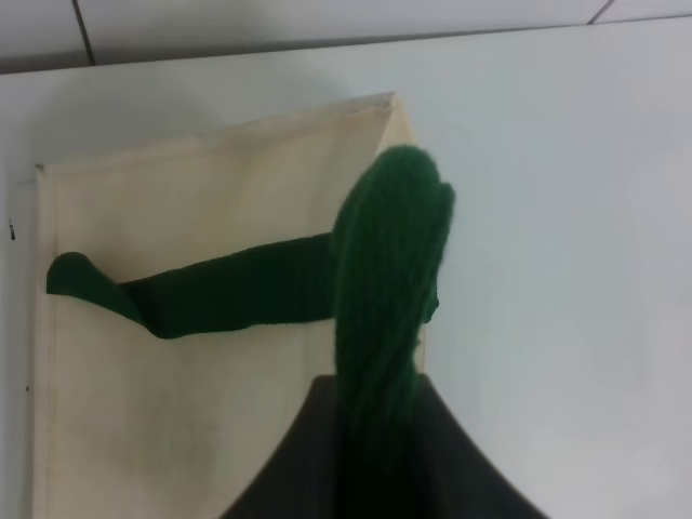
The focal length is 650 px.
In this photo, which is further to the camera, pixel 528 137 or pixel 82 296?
pixel 528 137

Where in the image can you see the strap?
(384,281)

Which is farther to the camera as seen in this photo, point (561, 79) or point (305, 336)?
point (561, 79)

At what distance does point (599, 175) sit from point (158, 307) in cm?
34.6

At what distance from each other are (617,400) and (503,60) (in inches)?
10.71

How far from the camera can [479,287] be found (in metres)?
0.479

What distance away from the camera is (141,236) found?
1.366 ft

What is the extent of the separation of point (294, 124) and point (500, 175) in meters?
0.164

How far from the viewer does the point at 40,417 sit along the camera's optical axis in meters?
0.396

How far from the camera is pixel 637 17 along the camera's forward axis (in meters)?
0.546

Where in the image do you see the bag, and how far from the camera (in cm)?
[163, 411], 39.9 cm

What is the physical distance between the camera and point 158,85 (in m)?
0.450

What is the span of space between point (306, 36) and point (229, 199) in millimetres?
152

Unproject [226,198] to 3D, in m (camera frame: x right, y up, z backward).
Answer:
(-0.081, 0.042, -0.423)

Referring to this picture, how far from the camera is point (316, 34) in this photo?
19.36 inches

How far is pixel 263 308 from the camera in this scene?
0.382 metres

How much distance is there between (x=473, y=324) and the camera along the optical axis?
0.474 meters

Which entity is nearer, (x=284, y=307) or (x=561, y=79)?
(x=284, y=307)

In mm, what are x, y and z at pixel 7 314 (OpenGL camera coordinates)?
(-213, -31, -409)
